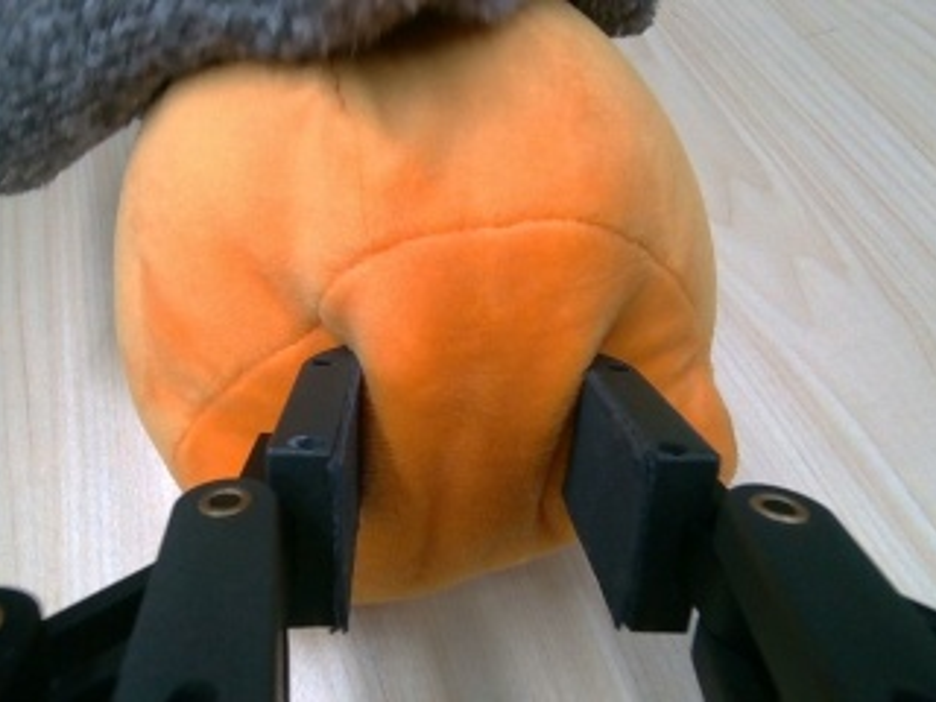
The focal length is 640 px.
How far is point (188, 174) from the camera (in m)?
0.092
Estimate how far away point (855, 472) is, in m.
0.163
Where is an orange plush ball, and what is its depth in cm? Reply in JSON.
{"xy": [425, 250], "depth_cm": 8.0}
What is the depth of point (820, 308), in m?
0.190
